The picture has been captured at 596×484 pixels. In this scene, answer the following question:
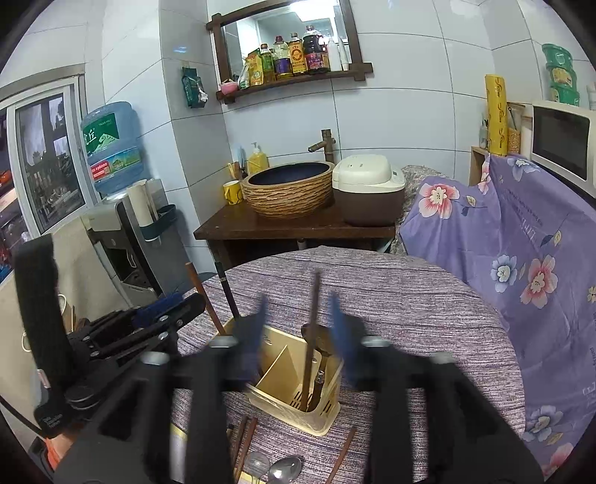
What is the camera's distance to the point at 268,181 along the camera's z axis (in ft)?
3.350

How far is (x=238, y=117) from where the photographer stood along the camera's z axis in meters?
1.059

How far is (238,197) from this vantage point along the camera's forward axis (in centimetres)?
112.0

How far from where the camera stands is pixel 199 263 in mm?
1095

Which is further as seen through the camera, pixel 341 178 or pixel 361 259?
pixel 341 178

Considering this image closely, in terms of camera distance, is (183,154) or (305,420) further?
(183,154)

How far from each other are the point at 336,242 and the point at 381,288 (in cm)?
34.8

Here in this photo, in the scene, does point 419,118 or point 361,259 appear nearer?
point 361,259

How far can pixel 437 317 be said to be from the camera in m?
0.357

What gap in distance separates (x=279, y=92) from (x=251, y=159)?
0.377 meters

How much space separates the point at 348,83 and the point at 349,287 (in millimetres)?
917

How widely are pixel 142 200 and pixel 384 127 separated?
3.565 ft

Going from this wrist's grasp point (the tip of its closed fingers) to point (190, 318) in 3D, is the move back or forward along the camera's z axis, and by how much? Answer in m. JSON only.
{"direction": "forward", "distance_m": 0.032}

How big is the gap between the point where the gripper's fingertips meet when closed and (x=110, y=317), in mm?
171

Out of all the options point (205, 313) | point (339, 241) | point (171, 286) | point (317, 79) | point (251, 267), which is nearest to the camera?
point (205, 313)

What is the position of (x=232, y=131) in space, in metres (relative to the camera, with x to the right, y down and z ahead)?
(-0.361, -0.587, 1.108)

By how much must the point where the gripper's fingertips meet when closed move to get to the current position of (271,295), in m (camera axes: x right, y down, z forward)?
(-0.062, 0.088, 0.376)

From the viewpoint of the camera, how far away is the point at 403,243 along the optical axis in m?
0.678

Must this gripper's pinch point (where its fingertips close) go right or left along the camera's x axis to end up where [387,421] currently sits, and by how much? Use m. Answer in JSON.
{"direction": "right", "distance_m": 0.023}

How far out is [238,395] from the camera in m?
0.300

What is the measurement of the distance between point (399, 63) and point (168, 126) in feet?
3.462

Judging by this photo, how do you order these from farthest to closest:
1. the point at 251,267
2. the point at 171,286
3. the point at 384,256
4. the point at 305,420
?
the point at 171,286
the point at 251,267
the point at 384,256
the point at 305,420

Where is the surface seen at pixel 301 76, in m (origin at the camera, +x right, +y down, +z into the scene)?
(0.012, -0.710, 0.813)

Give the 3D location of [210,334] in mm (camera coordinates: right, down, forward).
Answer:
(-184, 196, 422)

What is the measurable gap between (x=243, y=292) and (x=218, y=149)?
842mm

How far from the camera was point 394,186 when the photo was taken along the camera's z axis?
61.8 centimetres

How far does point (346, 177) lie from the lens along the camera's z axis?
0.639 metres
